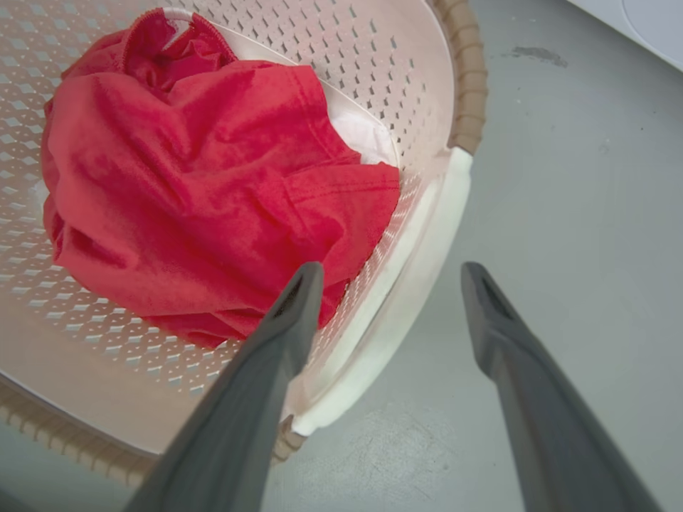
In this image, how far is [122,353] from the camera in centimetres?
21.7

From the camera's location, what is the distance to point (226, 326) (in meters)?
0.253

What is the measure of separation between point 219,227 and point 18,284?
0.379ft

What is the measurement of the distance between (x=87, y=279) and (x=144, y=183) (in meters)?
0.063

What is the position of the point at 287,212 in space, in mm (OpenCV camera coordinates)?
(-35, -29, 237)

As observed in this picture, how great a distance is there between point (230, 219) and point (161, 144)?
61mm

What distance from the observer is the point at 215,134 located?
0.244 meters

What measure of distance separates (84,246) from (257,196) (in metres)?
0.098

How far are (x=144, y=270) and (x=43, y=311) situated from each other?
64 mm

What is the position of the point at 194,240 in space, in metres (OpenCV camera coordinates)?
(-0.092, -0.010, 0.236)

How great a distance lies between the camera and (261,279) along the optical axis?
0.243 metres

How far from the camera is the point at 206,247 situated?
238 millimetres

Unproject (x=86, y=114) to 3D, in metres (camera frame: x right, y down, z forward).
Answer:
(-0.145, -0.081, 0.215)

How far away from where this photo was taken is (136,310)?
0.220m

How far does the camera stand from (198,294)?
22.5 centimetres

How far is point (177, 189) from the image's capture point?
231mm

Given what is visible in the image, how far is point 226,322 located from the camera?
250 mm
